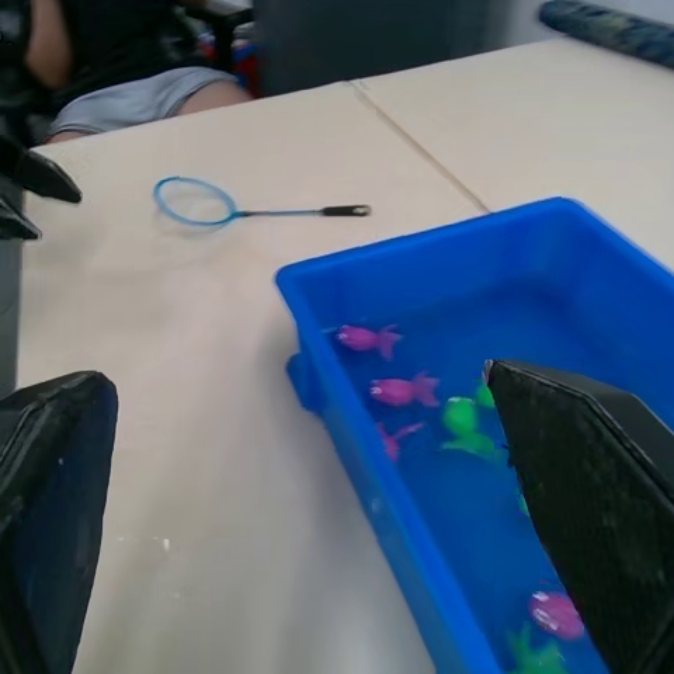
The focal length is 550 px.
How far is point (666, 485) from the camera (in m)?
0.059
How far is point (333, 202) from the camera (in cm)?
49.6
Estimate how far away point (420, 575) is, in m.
0.192
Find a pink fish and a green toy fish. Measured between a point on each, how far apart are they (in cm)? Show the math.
Pink fish: at (355, 337), depth ≈ 33.5 cm
Green toy fish: at (461, 417), depth ≈ 29.7 cm
Gap across the image ≈ 6.7 cm
Depth gap = 33.5 − 29.7 = 3.8 cm
Total distance = √(gap across the image² + depth gap²) = √(6.7² + 3.8²) = 7.7 cm
